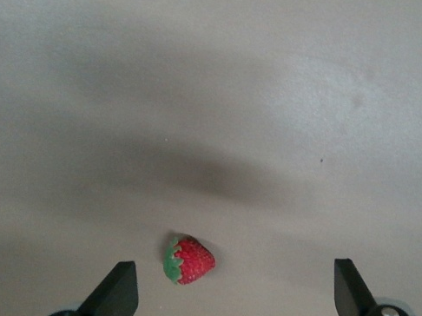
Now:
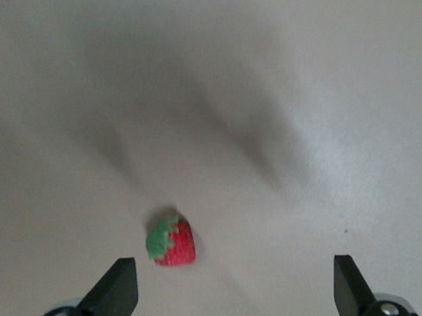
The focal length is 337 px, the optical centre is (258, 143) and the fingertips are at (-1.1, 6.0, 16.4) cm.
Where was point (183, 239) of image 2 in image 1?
[193, 255]
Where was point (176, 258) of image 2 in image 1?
[191, 274]
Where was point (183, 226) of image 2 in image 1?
[191, 242]
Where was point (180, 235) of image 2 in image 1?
[189, 252]
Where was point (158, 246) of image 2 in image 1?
[174, 269]
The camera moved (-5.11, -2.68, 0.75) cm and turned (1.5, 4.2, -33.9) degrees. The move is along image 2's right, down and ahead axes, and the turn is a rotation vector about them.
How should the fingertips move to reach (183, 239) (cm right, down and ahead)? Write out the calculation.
Same point in image 1: (193, 255)
Lens distortion: small
With the camera's turn undone = (193, 255) rotated by (-1.5, -4.2, 33.9) degrees = (112, 203)
Shift in x = 112 - 183 = -71 px
Pixels from centre = 112 - 258 = -146 px
Depth = (focal length * move right - pixels from centre * move ahead) / shift = (337 * (-5.11) - (-146) * 0.75) / (-71) = (-1722.07 - (-109.5)) / (-71) = -1612.57 / (-71) = 22.7 cm
Right of the camera = (x - centre x) * depth / focal length = (183 - 258) * 22.7 / 337 = -5.1 cm
Down from the camera = (y - centre y) * depth / focal length = (239 - 143) * 22.7 / 337 = 6.5 cm
Offset = (right, down, depth) - fingertips = (-5.1, 6.5, 22.7) - (-1.1, 6.0, 16.4) = (-4.0, 0.5, 6.3) cm
Between the fingers? no
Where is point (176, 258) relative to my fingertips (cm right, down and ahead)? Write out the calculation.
Same point in image 1: (191, 274)
Lens distortion: small
With the camera's turn undone = (191, 274) rotated by (-1.5, -4.2, 33.9) degrees = (99, 218)
Shift in x = 99 - 176 = -77 px
Pixels from centre = 99 - 258 = -159 px
Depth = (focal length * move right - pixels from centre * move ahead) / shift = (337 * (-5.11) - (-159) * 0.75) / (-77) = (-1722.07 - (-119.25)) / (-77) = -1602.82 / (-77) = 20.8 cm
Right of the camera = (x - centre x) * depth / focal length = (176 - 258) * 20.8 / 337 = -5.1 cm
Down from the camera = (y - centre y) * depth / focal length = (258 - 143) * 20.8 / 337 = 7.1 cm
Offset = (right, down, depth) - fingertips = (-5.1, 7.1, 20.8) - (-1.1, 6.0, 16.4) = (-4.0, 1.1, 4.4) cm
Between the fingers? no
